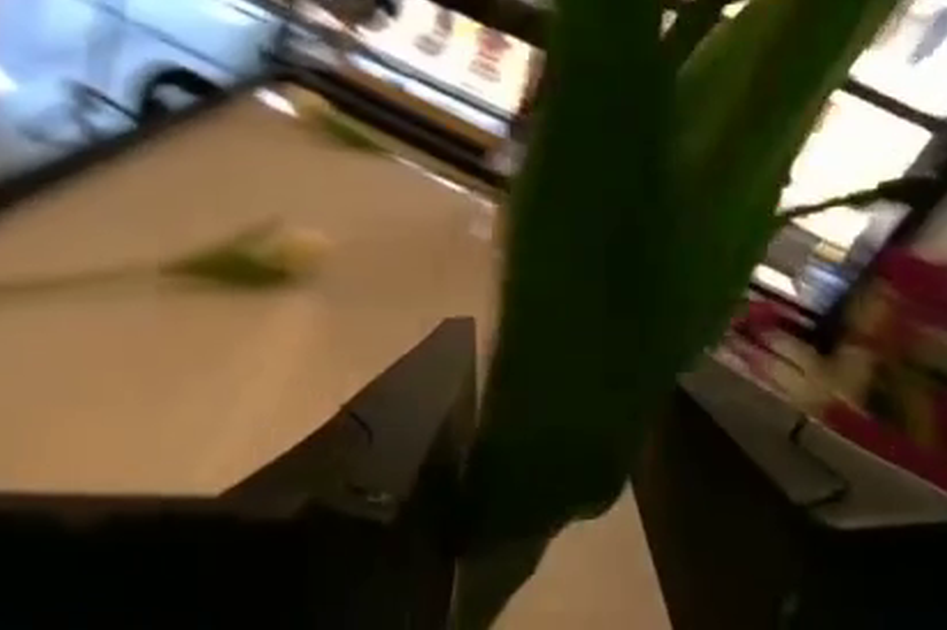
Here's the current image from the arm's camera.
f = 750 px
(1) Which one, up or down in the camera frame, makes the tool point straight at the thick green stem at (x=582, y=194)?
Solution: up
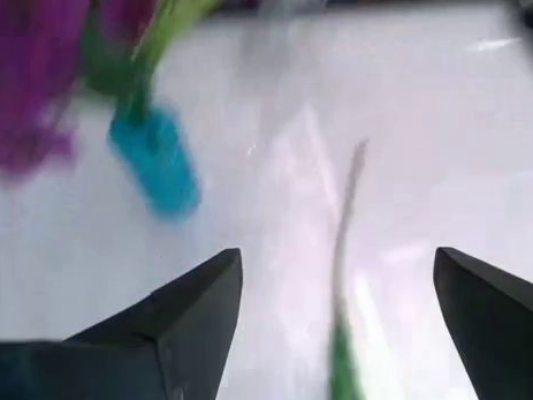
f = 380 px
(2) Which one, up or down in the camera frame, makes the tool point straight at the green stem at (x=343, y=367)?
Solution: down
